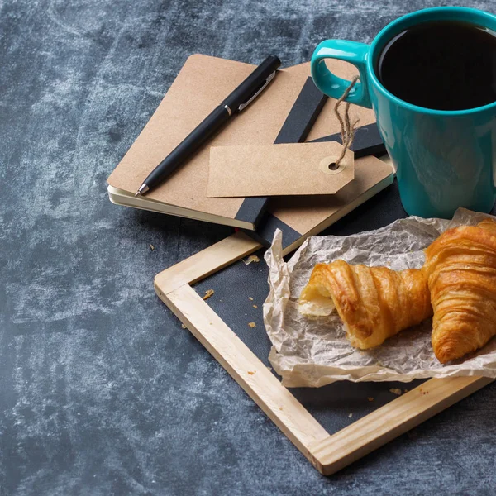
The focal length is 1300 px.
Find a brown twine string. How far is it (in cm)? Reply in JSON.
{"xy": [345, 121], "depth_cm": 79.6}
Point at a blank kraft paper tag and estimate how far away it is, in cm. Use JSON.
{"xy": [278, 169], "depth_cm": 80.8}
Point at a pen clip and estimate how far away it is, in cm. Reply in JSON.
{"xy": [257, 93], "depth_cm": 85.7}
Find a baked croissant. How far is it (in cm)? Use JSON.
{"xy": [367, 300], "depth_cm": 72.7}
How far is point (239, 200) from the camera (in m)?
0.801
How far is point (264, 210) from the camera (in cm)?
79.9
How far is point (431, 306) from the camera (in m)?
0.737
